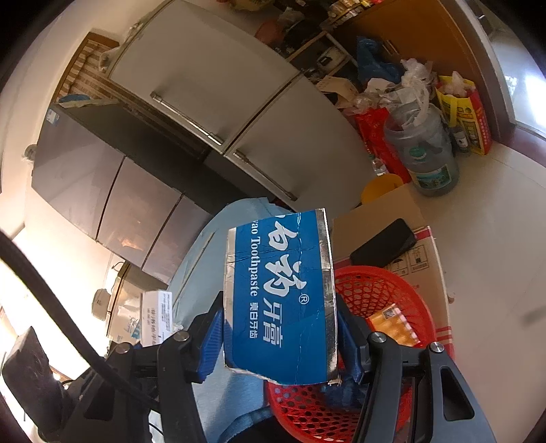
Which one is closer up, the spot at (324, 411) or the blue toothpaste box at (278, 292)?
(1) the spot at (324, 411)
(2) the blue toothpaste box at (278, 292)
2
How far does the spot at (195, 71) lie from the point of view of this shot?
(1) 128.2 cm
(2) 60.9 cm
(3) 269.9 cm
2
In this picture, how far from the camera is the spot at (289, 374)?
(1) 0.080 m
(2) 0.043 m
1
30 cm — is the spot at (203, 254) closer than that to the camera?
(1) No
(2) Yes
1
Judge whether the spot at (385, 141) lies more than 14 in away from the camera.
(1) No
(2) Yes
2
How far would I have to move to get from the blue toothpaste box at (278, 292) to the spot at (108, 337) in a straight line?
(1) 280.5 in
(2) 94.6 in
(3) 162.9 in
2
